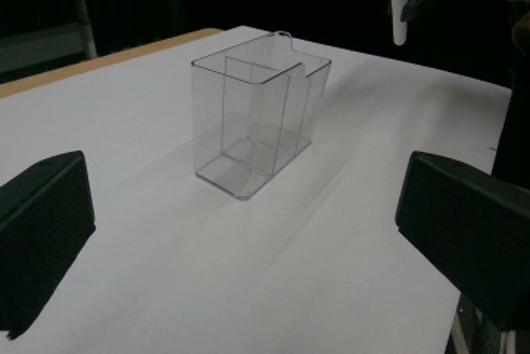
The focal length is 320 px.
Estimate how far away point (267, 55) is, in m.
0.307
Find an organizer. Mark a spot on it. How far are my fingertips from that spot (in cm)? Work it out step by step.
Where the fingertips would meet: at (249, 182), depth ≈ 11.2 cm
Organizer: at (278, 77), depth ≈ 22.0 cm
Ahead = object depth - fingertip depth = 22.0 - 11.2 = 10.8 cm
Right of the fingertips ≈ 3.0 cm
Down from the fingertips ≈ -7.1 cm
Distance = sqrt(ahead^2 + right^2 + down^2) = sqrt(10.8^2 + 3.0^2 + (-7.1)^2) = 13.3 cm
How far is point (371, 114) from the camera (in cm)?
40.2
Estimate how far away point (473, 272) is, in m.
0.069
